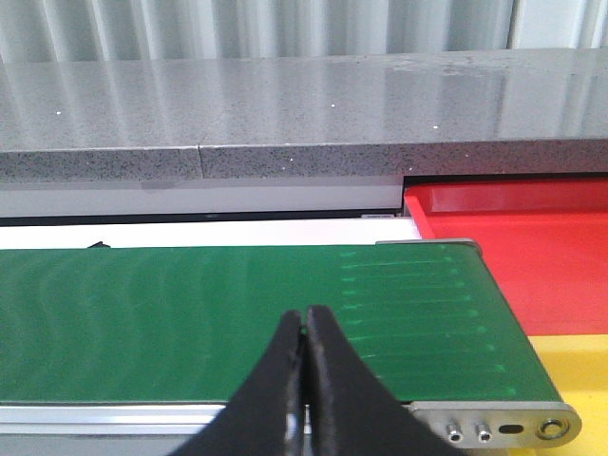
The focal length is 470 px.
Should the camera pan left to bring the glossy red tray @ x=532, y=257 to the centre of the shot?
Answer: No.
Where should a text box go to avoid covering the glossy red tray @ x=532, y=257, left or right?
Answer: Left.
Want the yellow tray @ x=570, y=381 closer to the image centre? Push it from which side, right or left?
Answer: Right.
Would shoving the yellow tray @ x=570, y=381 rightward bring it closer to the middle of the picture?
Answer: No.
